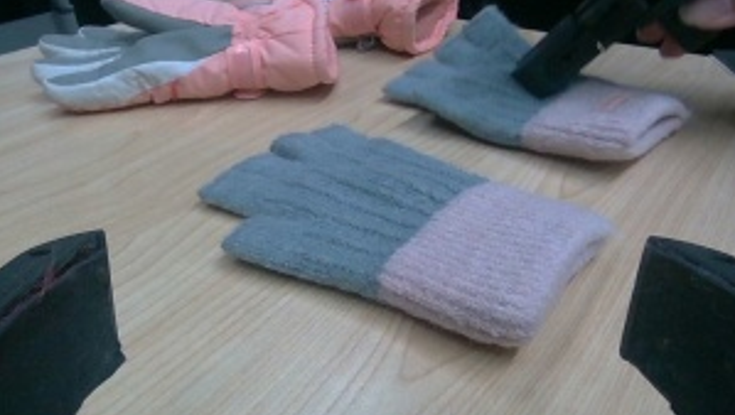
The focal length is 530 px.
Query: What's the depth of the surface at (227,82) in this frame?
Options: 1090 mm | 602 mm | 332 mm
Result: 332 mm
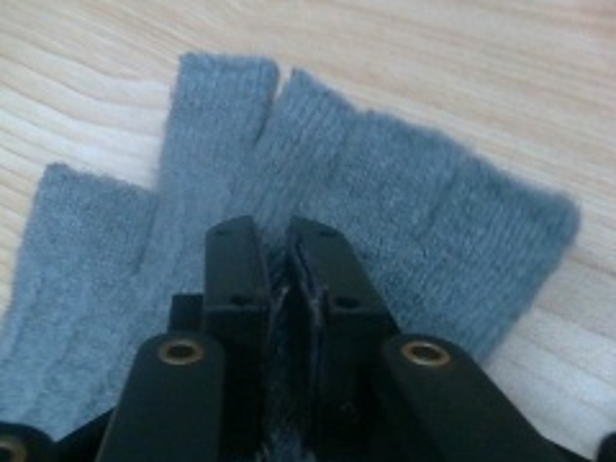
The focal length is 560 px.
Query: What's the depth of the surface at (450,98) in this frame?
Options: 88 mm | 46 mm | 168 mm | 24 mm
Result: 168 mm
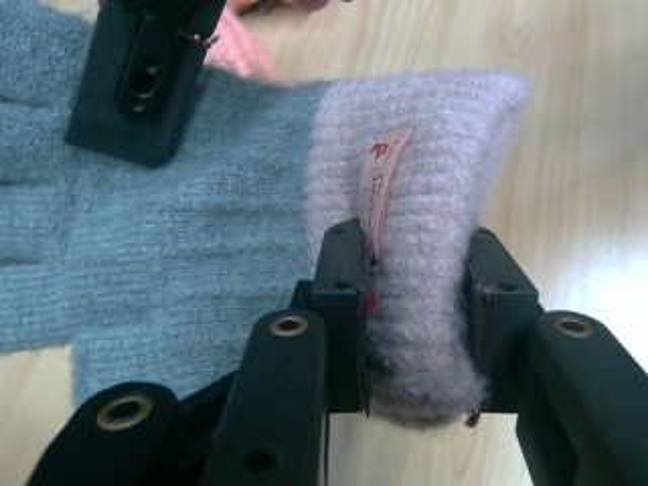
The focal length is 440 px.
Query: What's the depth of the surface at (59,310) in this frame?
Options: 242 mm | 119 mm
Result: 119 mm
